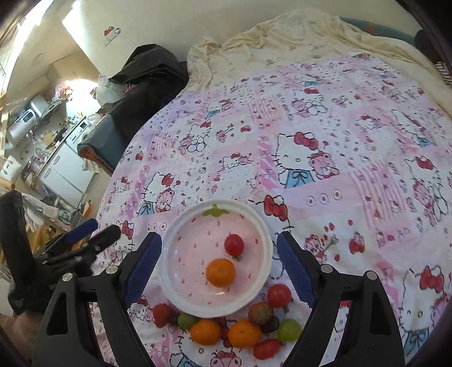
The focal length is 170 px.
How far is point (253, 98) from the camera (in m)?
0.483
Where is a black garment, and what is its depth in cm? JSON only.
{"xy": [147, 76], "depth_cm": 87.8}
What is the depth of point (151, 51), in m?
0.880
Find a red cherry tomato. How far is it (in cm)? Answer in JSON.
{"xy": [234, 244], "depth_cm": 24.9}
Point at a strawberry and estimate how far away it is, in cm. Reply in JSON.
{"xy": [162, 314], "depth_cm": 21.1}
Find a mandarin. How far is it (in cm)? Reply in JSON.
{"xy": [220, 272], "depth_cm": 22.3}
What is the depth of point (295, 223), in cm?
23.4
